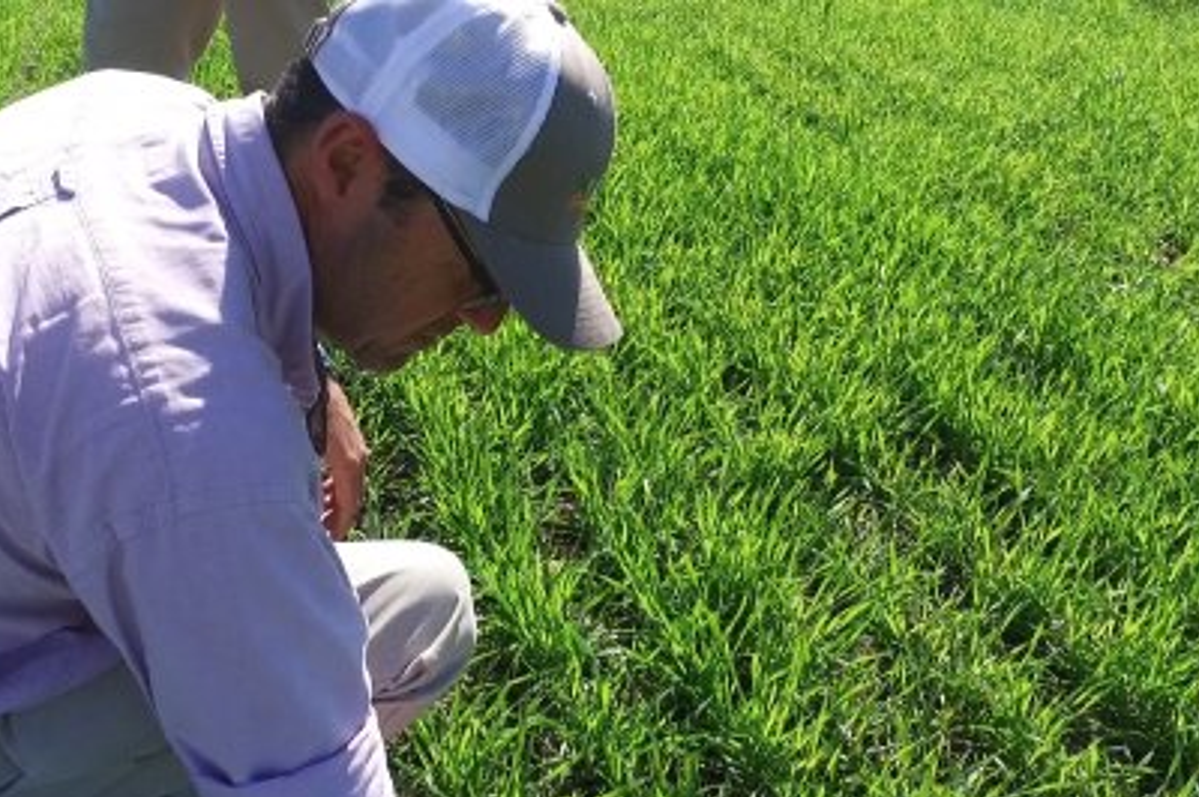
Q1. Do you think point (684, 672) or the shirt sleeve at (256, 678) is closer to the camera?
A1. shirt sleeve at (256, 678)

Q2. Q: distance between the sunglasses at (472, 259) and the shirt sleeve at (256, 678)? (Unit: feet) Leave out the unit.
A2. 1.2

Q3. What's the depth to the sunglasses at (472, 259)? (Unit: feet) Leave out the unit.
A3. 5.4

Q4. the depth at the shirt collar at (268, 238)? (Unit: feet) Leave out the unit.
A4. 5.4

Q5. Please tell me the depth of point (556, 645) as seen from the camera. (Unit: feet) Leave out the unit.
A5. 7.7

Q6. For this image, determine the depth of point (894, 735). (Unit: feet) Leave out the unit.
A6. 7.6

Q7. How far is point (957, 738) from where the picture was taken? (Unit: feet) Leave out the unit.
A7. 7.7

